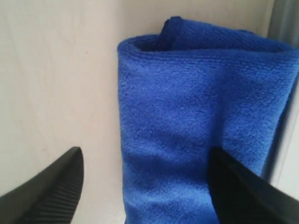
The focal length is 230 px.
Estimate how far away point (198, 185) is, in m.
0.129
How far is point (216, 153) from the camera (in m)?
0.109
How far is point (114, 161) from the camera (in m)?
0.162
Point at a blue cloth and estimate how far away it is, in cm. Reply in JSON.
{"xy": [187, 111], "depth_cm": 11.4}
